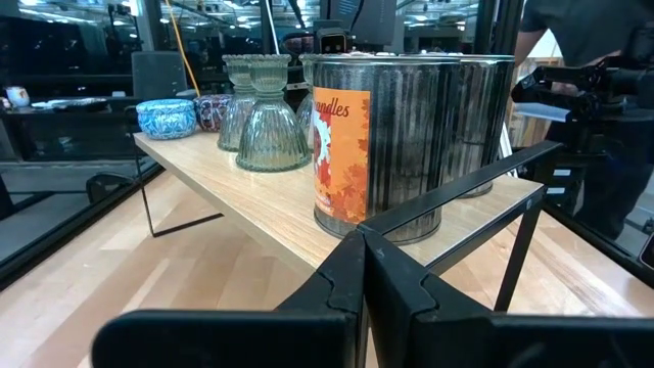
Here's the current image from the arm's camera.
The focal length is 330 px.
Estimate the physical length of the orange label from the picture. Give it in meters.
approximately 0.063 m
